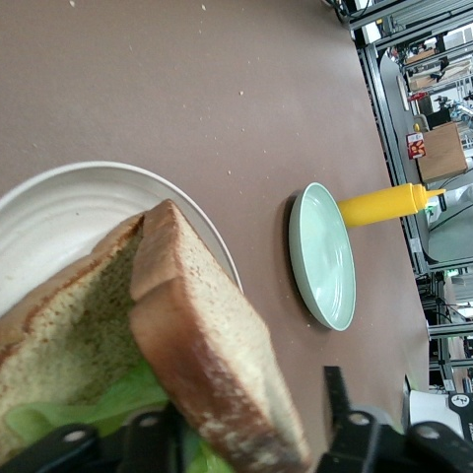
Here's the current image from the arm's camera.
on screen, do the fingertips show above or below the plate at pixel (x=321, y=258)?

below

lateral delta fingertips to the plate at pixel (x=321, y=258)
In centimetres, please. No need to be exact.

right 6 centimeters

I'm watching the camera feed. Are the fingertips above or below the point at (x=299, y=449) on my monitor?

above

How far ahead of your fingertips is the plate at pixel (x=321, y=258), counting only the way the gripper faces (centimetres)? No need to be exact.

roughly 39 centimeters

